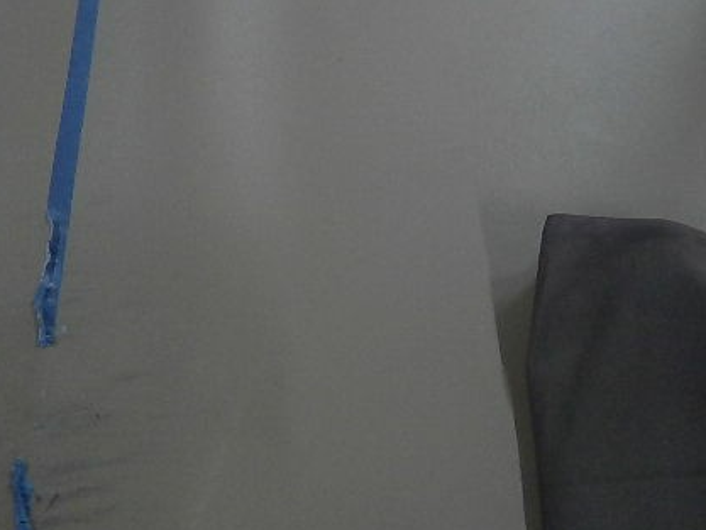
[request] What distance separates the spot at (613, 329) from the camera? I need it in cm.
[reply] Somewhere near 33.1 cm.
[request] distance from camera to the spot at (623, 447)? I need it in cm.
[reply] Depth: 31.0 cm.
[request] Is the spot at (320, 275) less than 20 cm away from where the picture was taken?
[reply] no
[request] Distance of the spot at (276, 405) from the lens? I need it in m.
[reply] Its depth is about 0.314 m.
